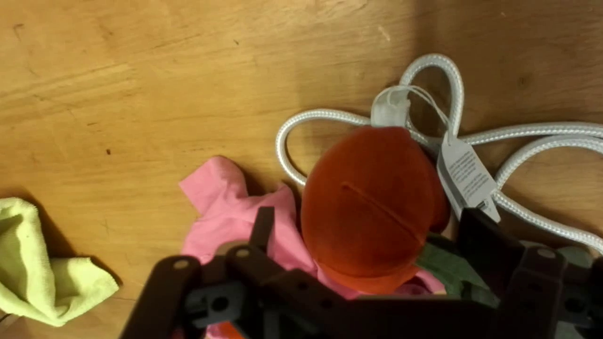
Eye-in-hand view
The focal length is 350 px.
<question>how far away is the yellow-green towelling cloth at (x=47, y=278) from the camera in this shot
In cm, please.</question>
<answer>Approximately 33.5cm.</answer>
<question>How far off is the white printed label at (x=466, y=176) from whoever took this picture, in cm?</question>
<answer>Approximately 17.6cm.</answer>
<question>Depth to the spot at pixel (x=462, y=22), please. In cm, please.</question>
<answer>Approximately 16.6cm.</answer>
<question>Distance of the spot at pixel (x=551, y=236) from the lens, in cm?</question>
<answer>Approximately 19.8cm.</answer>
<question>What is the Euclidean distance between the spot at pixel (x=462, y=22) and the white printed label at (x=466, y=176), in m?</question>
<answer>Approximately 0.075m.</answer>
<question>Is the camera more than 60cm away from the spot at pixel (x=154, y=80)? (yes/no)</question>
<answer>No.</answer>
